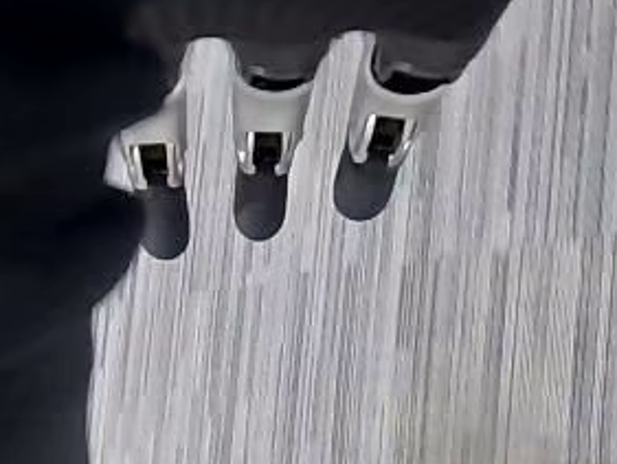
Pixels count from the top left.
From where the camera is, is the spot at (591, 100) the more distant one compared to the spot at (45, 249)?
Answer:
yes
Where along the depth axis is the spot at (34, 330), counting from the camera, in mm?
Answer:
It's about 59 millimetres away.
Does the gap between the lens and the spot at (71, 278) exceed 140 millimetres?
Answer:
no
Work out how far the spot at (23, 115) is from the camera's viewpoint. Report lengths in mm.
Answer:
Close to 51 millimetres.
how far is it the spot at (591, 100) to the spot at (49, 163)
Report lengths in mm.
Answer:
Approximately 696 millimetres.
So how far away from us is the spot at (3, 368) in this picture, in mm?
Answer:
Estimated at 59 millimetres.
